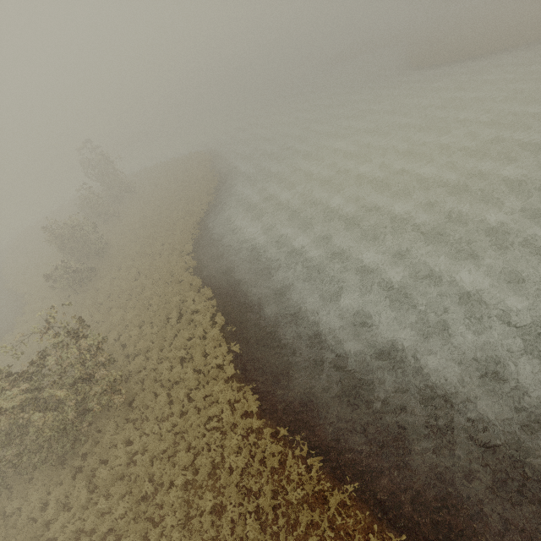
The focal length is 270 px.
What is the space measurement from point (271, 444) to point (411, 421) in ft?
17.2

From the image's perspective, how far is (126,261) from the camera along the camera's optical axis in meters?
24.5

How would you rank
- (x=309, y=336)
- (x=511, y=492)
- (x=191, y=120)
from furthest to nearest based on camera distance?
(x=191, y=120) → (x=309, y=336) → (x=511, y=492)

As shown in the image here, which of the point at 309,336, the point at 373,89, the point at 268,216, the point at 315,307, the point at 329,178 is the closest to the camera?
the point at 309,336

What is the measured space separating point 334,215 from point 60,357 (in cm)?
1810

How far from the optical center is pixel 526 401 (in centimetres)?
917

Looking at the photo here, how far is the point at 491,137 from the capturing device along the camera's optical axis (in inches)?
858

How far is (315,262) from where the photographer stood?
1730 centimetres

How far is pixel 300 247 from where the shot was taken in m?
18.9

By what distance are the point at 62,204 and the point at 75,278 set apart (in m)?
30.8

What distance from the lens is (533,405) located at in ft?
29.7

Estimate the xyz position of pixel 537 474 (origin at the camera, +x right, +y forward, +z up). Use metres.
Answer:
(7.78, 7.89, -5.95)

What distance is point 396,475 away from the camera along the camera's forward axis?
877 centimetres

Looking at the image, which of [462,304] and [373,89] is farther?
[373,89]

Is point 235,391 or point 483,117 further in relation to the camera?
point 483,117

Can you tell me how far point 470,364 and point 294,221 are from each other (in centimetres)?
1451

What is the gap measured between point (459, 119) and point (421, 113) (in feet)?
15.6

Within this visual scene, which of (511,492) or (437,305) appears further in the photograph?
(437,305)

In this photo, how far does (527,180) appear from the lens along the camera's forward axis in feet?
55.8
